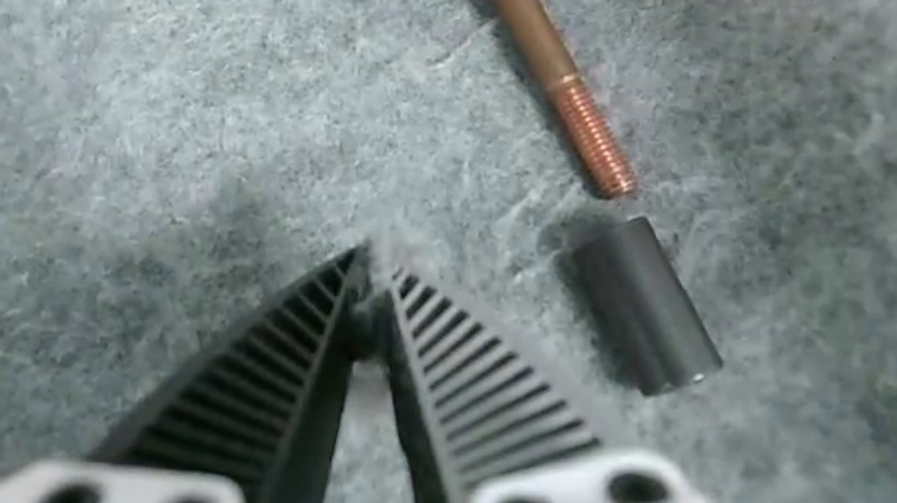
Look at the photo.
> The dark sleeve is how far from the camera? A rough figure will do.
roughly 147 millimeters
> I'm wondering whether the dark sleeve is less wide than 30 millimeters.
yep
> How far away does the copper bolt sit from the point where this was shot? A rough figure will do.
roughly 171 millimeters
> What's the as-the-crow-flies distance from the dark sleeve at (645, 307) to the copper bolt at (545, 57)? A rough figure will do.
roughly 61 millimeters
